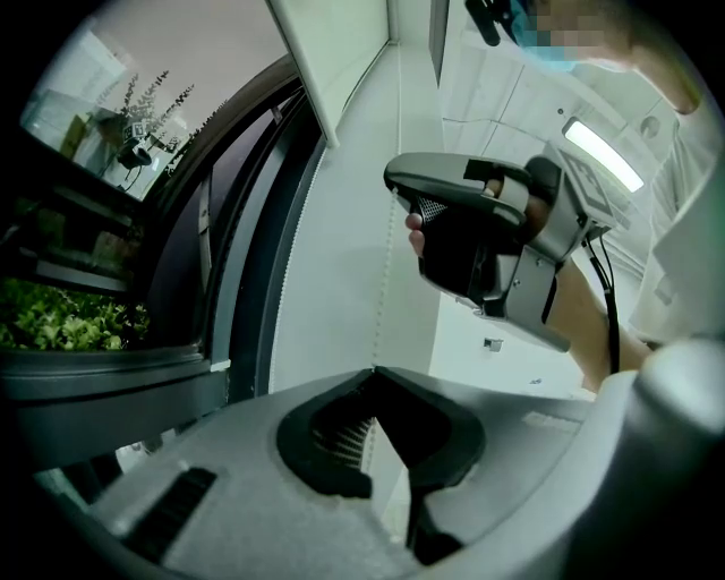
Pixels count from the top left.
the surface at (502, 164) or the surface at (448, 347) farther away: surface at (448, 347)
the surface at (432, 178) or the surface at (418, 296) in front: surface at (432, 178)
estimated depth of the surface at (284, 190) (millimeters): 227
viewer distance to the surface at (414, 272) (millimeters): 224
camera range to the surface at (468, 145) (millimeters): 1207
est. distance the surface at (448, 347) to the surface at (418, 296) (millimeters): 1780
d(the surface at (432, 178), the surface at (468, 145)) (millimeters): 1960
